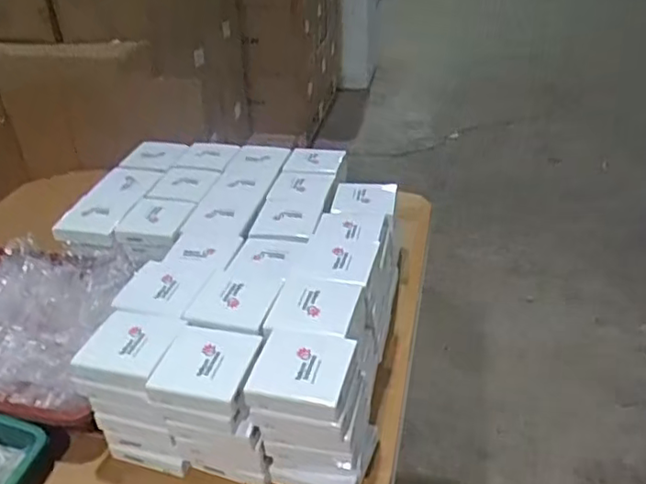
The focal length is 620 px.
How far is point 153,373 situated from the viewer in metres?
0.575

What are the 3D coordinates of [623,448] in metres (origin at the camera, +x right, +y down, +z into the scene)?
(0.766, 0.528, 1.583)

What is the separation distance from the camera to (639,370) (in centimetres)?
167.9

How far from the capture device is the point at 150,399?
57.8cm

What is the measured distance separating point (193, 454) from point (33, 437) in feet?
0.570

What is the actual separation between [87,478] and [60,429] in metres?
0.058

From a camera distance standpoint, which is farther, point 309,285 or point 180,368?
point 309,285

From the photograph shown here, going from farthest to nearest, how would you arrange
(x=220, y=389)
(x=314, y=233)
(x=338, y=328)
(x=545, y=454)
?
(x=545, y=454) > (x=314, y=233) > (x=338, y=328) > (x=220, y=389)

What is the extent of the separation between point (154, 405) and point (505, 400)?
125.6 cm

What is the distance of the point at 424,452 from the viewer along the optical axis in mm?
1513

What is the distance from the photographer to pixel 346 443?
1.846ft

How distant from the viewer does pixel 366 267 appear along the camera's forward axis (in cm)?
70.1

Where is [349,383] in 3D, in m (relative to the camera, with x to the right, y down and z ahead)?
(0.024, 0.130, 0.571)

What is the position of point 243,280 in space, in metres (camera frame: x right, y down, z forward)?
(-0.088, 0.042, 0.691)

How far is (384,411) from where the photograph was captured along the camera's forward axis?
2.231ft

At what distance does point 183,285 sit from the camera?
687mm

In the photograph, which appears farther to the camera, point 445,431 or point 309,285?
point 445,431

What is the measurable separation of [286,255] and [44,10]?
139.3cm

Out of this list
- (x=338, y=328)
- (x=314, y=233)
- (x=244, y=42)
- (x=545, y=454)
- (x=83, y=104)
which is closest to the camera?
(x=338, y=328)

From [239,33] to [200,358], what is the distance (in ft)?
6.475

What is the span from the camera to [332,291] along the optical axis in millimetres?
665

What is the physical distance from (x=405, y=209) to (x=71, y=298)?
19.16 inches

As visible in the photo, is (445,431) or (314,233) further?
(445,431)
